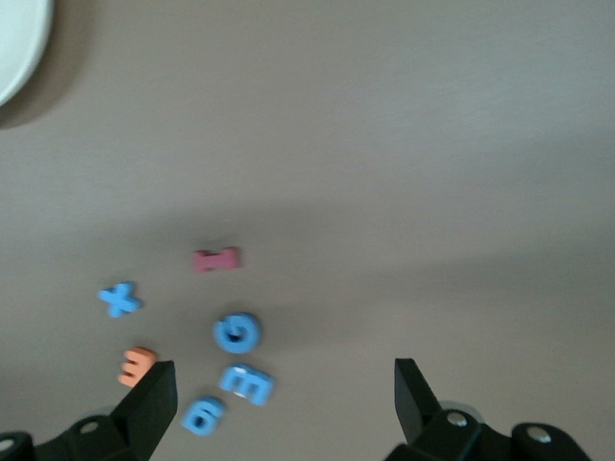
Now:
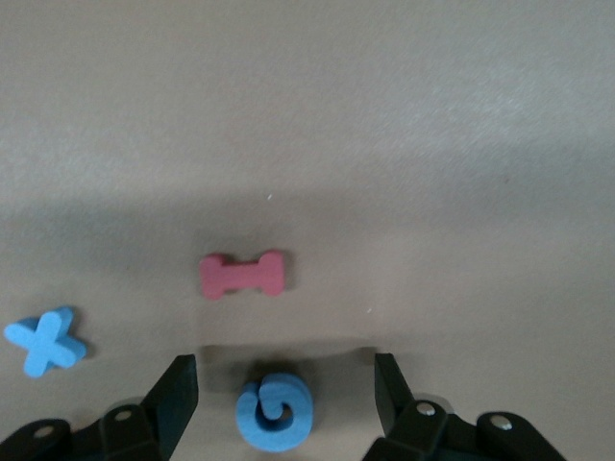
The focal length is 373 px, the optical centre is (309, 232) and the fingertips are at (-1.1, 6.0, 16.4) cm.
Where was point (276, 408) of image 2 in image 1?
[237, 330]
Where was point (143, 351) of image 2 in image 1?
[169, 304]
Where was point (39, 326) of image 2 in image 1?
[115, 291]
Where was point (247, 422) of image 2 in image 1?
[221, 337]
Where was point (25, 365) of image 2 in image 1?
[109, 311]
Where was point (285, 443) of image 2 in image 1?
[242, 348]
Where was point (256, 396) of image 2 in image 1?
[225, 323]
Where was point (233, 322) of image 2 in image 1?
[212, 284]
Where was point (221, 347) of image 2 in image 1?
[207, 298]
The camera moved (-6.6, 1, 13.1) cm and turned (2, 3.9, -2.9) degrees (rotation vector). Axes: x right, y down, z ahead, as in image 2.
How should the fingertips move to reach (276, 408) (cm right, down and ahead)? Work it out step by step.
Same point in image 1: (237, 330)
Lens distortion: small
With the camera's turn undone = (237, 330) rotated by (-2, -3.9, 2.9) degrees = (204, 341)
Disparity in x = 204 - 276 = -72 px
Pixels from centre = 204 - 309 = -105 px
Depth = (focal length · move right - pixels from centre · move ahead) / disparity = (373 · (-6.6) - (-105) · 13.1) / (-72) = (-2461.8 - (-1375.5)) / (-72) = -1086.3 / (-72) = 15.1 cm
Right of the camera = (x - centre x) · depth / focal length = (276 - 309) · 15.1 / 373 = -1.3 cm
Down from the camera = (y - centre y) · depth / focal length = (408 - 232) · 15.1 / 373 = 7.1 cm
Offset = (right, down, depth) - fingertips = (-1.3, 7.1, 15.1) - (-1.1, 6.0, 16.4) = (-0.2, 1.1, -1.3) cm
Would the fingertips close on that exact spot? maybe
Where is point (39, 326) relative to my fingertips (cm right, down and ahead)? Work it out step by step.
Same point in image 1: (115, 291)
Lens distortion: small
With the camera's turn undone = (115, 291) rotated by (-2, -3.9, 2.9) degrees = (77, 296)
Disparity in x = 77 - 39 = 38 px
Pixels from centre = 77 - 309 = -232 px
Depth = (focal length · move right - pixels from centre · move ahead) / disparity = (373 · (-6.6) - (-232) · 13.1) / 38 = (-2461.8 - (-3039.2)) / 38 = 577.4 / 38 = 15.2 cm
Right of the camera = (x - centre x) · depth / focal length = (39 - 309) · 15.2 / 373 = -11.0 cm
Down from the camera = (y - centre y) · depth / focal length = (326 - 232) · 15.2 / 373 = 3.8 cm
Offset = (right, down, depth) - fingertips = (-11.0, 3.8, 15.2) - (-1.1, 6.0, 16.4) = (-9.9, -2.2, -1.2) cm
Would the fingertips close on that exact spot? no
